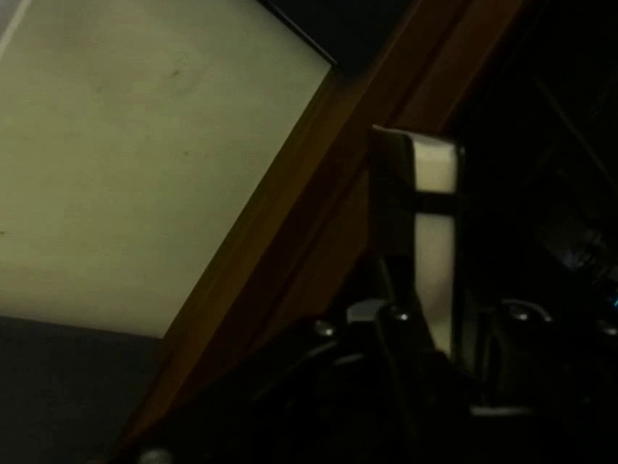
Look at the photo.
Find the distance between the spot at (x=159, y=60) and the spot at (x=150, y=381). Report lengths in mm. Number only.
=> 183
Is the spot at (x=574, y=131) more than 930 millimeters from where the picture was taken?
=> No.
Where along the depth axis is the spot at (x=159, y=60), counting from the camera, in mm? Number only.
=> 242
